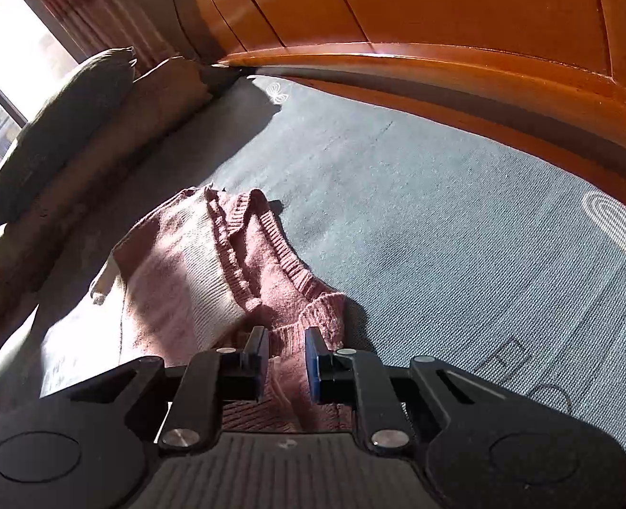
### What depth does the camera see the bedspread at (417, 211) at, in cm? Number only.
24.0

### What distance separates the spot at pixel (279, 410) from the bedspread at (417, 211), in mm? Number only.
160

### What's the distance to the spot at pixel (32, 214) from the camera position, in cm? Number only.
81.2

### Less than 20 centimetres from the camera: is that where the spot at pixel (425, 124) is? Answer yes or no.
no

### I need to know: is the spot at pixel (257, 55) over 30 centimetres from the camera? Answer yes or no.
yes

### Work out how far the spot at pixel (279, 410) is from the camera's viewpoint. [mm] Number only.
154

